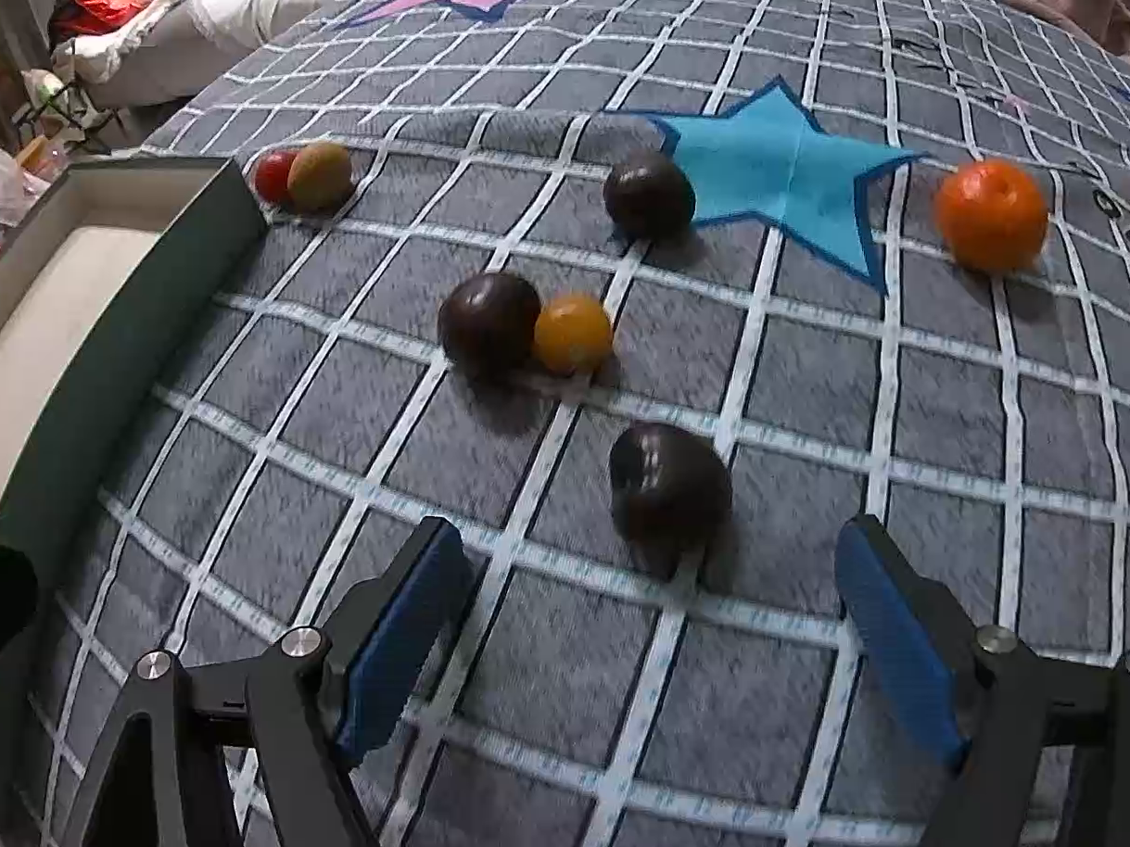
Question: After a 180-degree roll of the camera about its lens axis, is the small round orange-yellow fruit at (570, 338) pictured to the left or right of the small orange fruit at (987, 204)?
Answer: Right.

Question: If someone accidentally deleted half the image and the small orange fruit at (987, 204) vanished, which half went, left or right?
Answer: Right.

